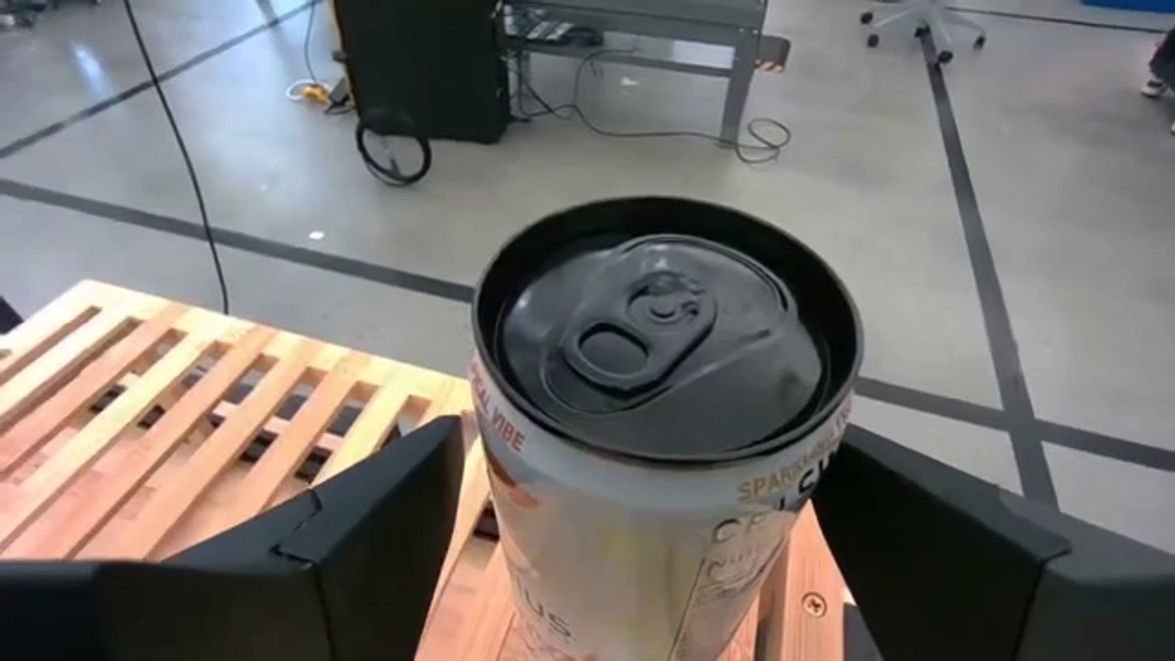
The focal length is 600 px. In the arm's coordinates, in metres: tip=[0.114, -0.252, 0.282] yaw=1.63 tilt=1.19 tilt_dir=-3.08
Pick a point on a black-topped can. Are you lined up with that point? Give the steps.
Black-topped can: at (661, 349)
Going straight down, the gripper lands at: (640, 436)
Error right in the image: about 0.001 m
Error up in the image: about -0.006 m, ignoring height (the point only appears above the landing spot because of the viewpoint)
Image right, in the arm's axes = (cos(yaw), sin(yaw)) = (cos(1.63), sin(1.63)) = (-0.059, 0.998)
Image up, in the arm's axes = (-sin(yaw), cos(yaw)) = (-0.998, -0.059)
Move = error right * image right + error up * image up = 0.001 * (-0.059, 0.998) + (-0.006) * (-0.998, -0.059) = (0.006, 0.001) m
Goal = tip + move = (0.114, -0.252) + (0.006, 0.001) = (0.120, -0.251) m
Length of the move = sqrt(0.006^2 + 0.001^2) = 0.006 m
Lined up (within 0.02 m)? 0.006 < 0.02, so yes
